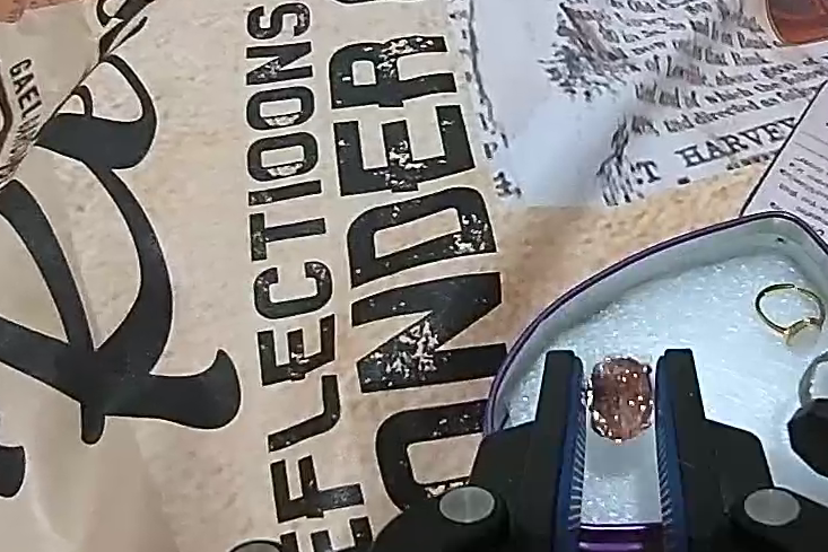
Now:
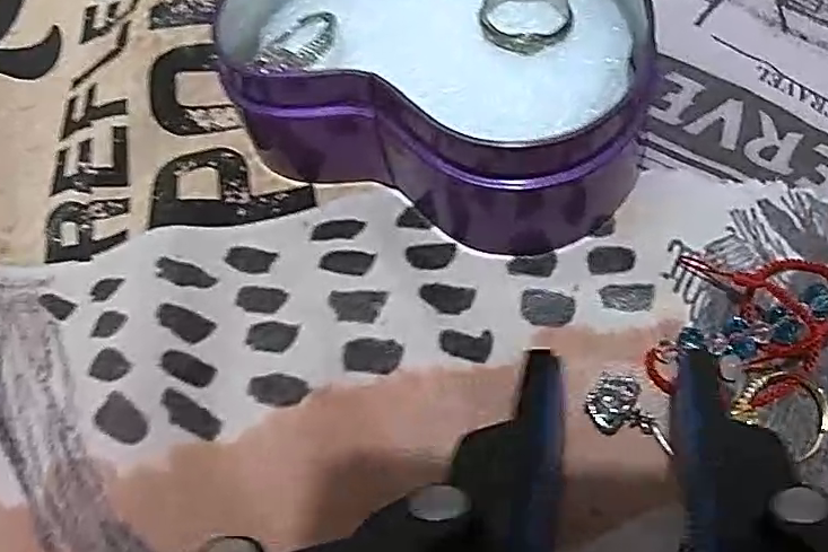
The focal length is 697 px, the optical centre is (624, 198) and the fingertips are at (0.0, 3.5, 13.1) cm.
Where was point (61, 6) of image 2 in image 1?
[224, 324]
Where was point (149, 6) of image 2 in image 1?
[354, 359]
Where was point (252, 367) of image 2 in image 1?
out of view
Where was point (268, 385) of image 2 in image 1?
out of view
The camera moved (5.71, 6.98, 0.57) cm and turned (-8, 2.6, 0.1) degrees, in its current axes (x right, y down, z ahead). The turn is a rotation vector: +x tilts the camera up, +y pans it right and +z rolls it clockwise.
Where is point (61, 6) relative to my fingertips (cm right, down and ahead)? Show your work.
In image 1: (224, 324)
Lens distortion: too large to triangulate
Depth ≈ 15.4 cm
Right of the camera ≈ -17.2 cm
Down from the camera ≈ -5.9 cm
From the fingertips = (right, down, depth) − fingertips = (-17.2, -5.9, 15.4) − (0.0, 3.5, 13.1) = (-17.2, -9.4, 2.3) cm
Would closing now pinch that exact spot? no
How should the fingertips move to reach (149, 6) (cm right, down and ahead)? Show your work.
In image 1: (354, 359)
Lens distortion: too large to triangulate
Depth ≈ 15.3 cm
Right of the camera ≈ -13.0 cm
Down from the camera ≈ -5.3 cm
From the fingertips = (right, down, depth) − fingertips = (-13.0, -5.3, 15.3) − (0.0, 3.5, 13.1) = (-13.0, -8.8, 2.2) cm
Would closing now pinch that exact spot? no
